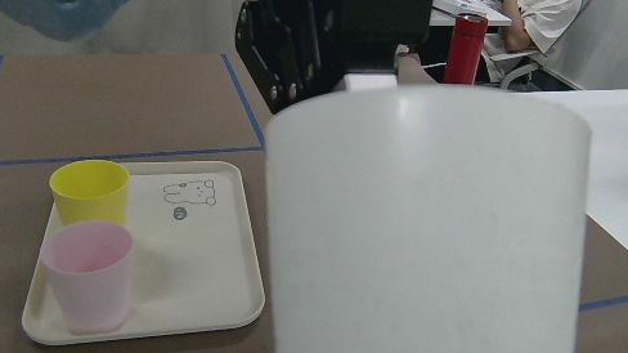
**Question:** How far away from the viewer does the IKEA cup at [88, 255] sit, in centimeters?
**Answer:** 56.1 cm from the camera.

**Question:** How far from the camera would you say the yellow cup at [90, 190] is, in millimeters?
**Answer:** Maybe 646 mm.

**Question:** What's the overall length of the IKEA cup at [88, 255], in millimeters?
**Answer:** Around 100 mm long.

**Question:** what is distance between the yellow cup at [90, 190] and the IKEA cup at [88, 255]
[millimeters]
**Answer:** Approximately 110 mm.

